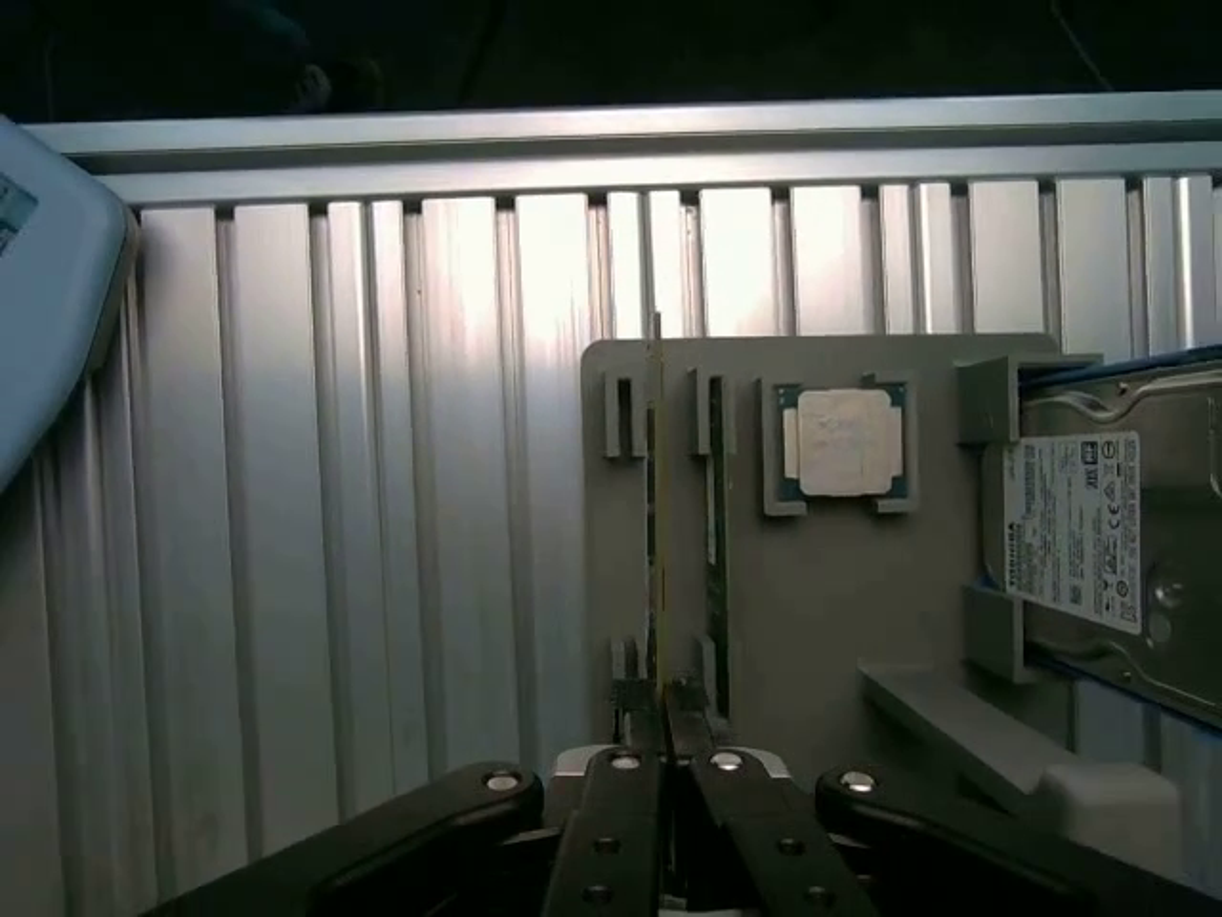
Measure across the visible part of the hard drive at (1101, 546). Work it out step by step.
True span ≈ 10.4 cm
Endpoints: (1101, 367), (1101, 679)
Span in the image = 679 - 367 = 312 px
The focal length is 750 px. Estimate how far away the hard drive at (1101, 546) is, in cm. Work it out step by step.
Distance from the camera = focal length · true span / span in the image = 750 · 10.4 / 312 = 25.0 cm
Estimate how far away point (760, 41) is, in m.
1.132
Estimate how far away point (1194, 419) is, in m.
0.204
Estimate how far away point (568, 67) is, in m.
1.109
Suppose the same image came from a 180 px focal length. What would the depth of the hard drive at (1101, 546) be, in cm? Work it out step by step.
Distance from the camera = focal length · true span / span in the image = 180 · 10.4 / 312 = 6.0 cm
